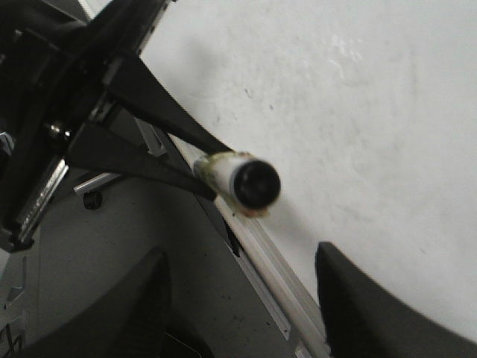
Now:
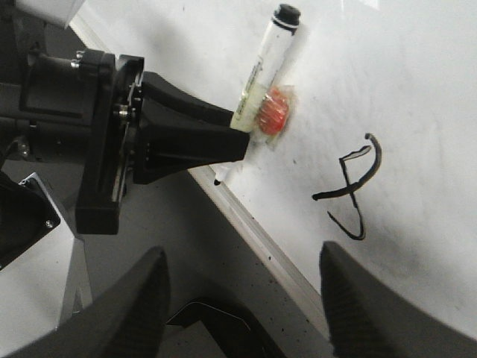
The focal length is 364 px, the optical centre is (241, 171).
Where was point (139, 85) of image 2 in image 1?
moved
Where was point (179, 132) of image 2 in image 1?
moved
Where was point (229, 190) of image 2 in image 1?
hidden
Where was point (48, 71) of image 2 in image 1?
moved
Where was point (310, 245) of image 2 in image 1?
hidden
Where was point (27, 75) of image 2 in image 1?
moved
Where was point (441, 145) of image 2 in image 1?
[418, 74]
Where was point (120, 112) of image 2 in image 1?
moved
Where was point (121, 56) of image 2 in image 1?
moved
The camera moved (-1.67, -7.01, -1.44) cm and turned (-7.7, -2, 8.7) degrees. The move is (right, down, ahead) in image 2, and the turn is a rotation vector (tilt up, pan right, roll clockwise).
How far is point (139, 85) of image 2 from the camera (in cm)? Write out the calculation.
Match in image 1: it moved, so can't triangulate
Depth by eye: about 22.3 cm
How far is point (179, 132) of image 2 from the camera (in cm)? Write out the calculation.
Match in image 1: it moved, so can't triangulate
Depth by eye: about 21.5 cm
